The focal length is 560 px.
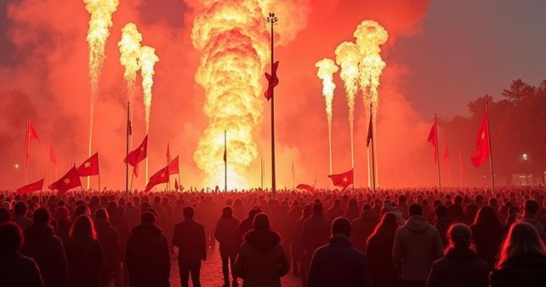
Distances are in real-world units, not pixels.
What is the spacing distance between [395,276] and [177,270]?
9.64 metres

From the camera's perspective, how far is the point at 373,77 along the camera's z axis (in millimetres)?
56203

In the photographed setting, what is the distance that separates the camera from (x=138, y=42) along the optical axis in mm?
56621

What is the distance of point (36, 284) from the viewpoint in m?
5.66

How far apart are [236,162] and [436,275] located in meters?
51.2

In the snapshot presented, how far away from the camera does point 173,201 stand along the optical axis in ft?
93.1

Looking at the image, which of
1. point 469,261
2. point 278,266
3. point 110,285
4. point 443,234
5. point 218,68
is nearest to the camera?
point 469,261

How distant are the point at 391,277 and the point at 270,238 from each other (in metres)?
3.34

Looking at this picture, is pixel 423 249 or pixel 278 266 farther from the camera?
pixel 423 249

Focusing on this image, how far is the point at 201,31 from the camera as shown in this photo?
59971 millimetres

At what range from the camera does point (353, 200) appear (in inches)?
584

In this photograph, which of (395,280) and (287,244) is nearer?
(395,280)

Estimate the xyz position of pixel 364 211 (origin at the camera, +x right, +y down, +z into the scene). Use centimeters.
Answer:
(196, 146, 1233)

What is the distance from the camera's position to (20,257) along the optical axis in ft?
18.7

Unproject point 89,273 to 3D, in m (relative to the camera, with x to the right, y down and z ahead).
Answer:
(-2.99, 2.12, 9.01)

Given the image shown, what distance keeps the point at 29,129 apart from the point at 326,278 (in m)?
34.2

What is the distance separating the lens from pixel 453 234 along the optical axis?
6311 mm

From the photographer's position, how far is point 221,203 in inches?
1111

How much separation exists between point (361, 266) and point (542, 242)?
7.39 feet

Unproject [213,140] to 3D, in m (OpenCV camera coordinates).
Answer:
(-6.09, -0.36, 56.96)

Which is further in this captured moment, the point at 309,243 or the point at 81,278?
the point at 309,243

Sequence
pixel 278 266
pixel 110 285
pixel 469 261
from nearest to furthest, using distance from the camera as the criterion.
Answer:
pixel 469 261 < pixel 278 266 < pixel 110 285

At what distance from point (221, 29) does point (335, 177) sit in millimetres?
29893
